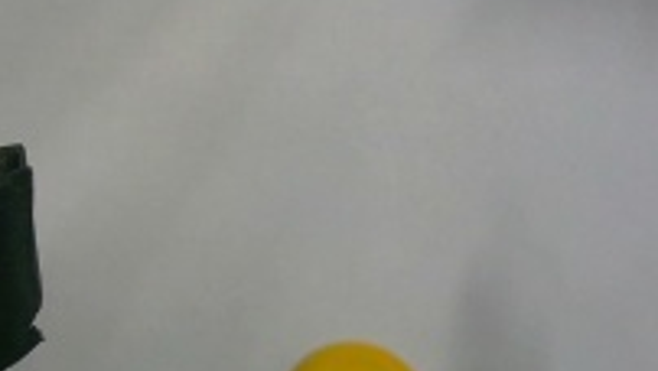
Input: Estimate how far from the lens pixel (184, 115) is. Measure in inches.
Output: 7.4 inches.
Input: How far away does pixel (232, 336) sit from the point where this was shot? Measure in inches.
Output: 6.0 inches.
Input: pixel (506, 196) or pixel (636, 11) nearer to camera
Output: Pixel (506, 196).
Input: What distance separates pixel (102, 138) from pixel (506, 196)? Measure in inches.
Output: 4.2 inches.
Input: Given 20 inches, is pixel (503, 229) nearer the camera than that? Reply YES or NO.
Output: YES.
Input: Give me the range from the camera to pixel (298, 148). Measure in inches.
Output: 7.3 inches.
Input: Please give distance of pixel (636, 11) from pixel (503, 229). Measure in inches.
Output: 4.3 inches.
